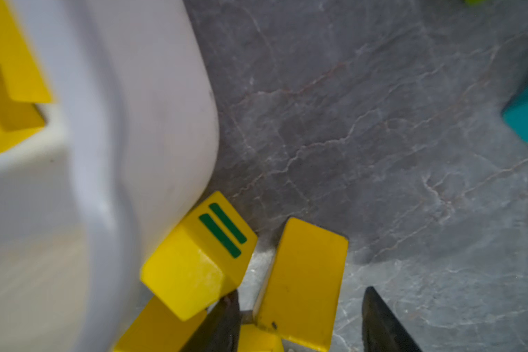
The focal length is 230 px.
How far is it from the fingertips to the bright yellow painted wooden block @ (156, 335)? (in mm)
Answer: 67
